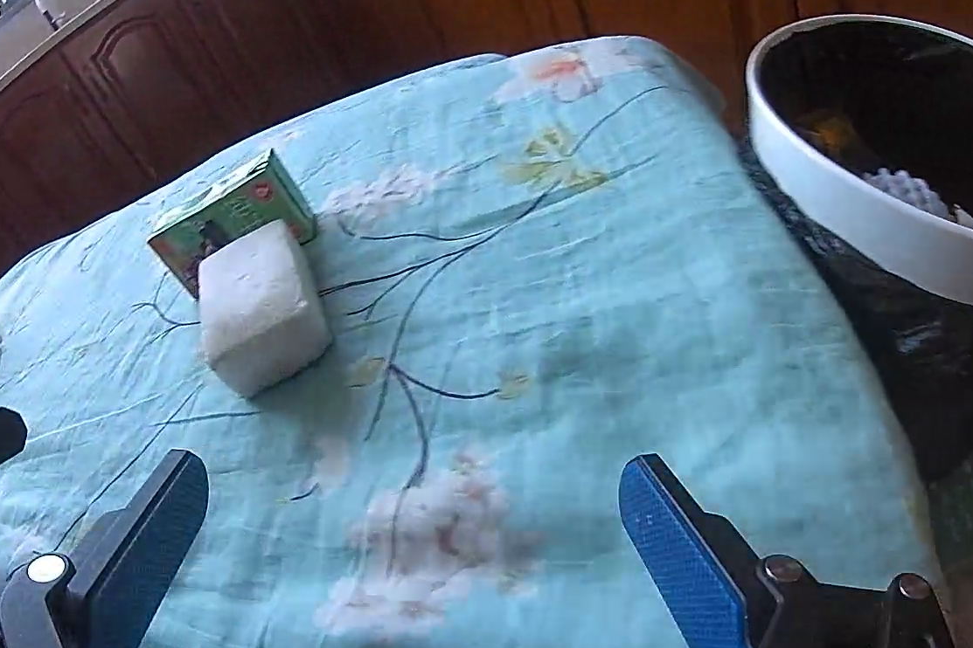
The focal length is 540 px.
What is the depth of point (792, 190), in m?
0.166
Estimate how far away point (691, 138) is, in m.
0.212
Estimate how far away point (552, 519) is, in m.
0.132
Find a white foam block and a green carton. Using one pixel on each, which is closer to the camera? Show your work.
White foam block: pixel (264, 323), depth ≈ 20.2 cm
Green carton: pixel (259, 193), depth ≈ 26.7 cm
Compare the depths: 20.2 < 26.7
Closer to the camera: white foam block
